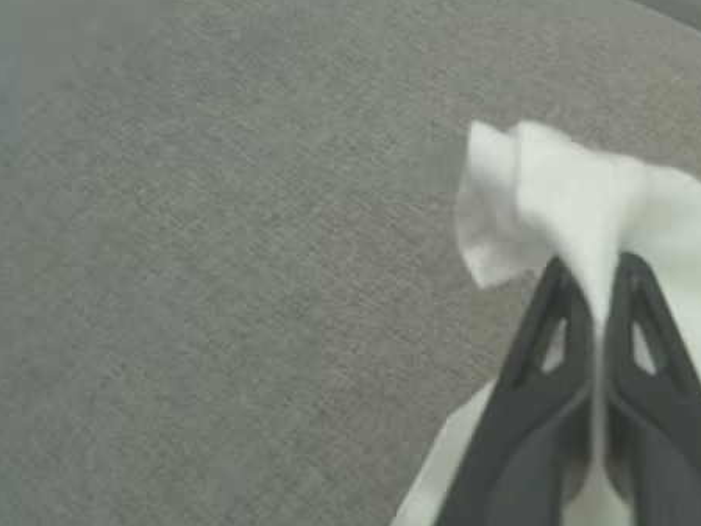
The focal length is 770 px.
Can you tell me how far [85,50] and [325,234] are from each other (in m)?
0.14

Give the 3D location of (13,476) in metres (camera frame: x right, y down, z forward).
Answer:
(-0.093, 0.061, 0.258)

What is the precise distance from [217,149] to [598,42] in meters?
0.15

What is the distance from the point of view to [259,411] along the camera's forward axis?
9.58 inches

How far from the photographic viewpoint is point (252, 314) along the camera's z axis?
260mm

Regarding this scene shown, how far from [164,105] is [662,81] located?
7.53 inches

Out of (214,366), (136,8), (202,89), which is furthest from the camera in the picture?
(136,8)

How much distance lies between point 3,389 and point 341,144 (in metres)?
0.13

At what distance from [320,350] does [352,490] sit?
0.144ft

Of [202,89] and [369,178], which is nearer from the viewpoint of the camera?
[369,178]

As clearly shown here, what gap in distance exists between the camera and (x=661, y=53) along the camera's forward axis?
0.933 ft

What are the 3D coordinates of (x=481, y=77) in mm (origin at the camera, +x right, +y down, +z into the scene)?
(49, -71, 291)

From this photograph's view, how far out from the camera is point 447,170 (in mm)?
269

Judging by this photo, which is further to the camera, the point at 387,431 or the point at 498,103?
the point at 498,103

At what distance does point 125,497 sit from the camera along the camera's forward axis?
24.4 centimetres

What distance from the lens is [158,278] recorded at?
276mm

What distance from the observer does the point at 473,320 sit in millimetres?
238

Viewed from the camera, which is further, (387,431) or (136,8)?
(136,8)

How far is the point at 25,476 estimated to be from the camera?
0.26 metres

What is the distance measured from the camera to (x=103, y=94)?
1.071 ft

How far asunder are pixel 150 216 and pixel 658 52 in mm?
199

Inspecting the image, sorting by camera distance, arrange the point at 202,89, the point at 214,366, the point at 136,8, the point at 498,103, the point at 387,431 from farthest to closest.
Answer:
the point at 136,8, the point at 202,89, the point at 498,103, the point at 214,366, the point at 387,431

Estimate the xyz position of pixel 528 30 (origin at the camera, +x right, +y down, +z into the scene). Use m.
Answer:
(0.071, -0.095, 0.303)
